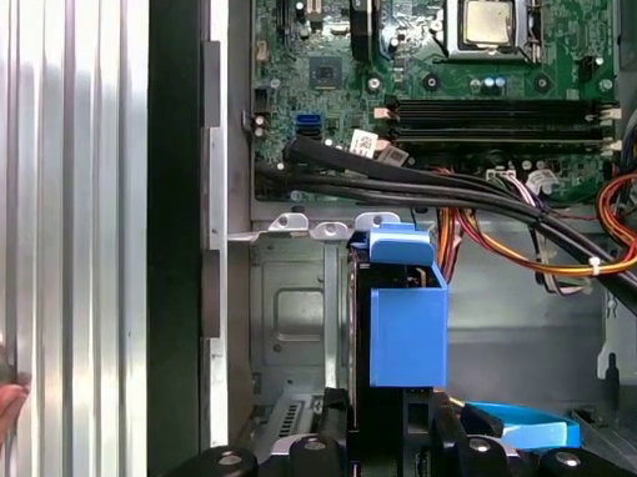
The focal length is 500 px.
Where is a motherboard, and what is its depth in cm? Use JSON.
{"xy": [427, 36], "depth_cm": 33.1}
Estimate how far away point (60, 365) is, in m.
0.344
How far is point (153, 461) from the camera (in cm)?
16.9
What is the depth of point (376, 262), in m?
0.130
